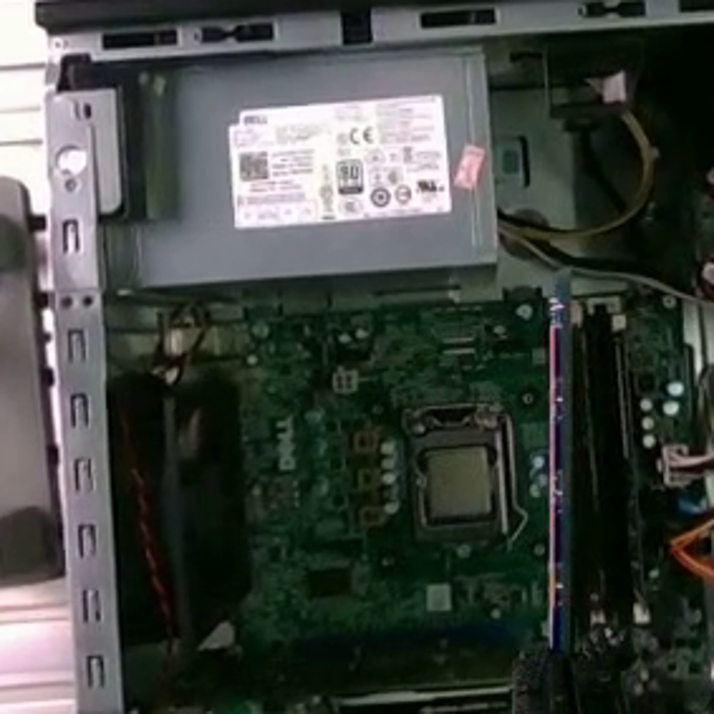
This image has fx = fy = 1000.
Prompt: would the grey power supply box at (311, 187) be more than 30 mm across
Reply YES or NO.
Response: YES

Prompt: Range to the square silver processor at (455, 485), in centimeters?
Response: That's 49.1 cm.

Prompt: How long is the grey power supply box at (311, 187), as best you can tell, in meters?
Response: About 0.126 m, I think.

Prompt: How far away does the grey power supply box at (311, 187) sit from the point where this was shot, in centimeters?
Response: It's about 35.9 cm away.

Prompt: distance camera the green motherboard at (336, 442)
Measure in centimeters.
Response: It's roughly 49.5 cm from the lens.

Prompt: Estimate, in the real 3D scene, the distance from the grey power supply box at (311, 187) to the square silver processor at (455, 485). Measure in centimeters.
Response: My estimate is 19.2 cm.

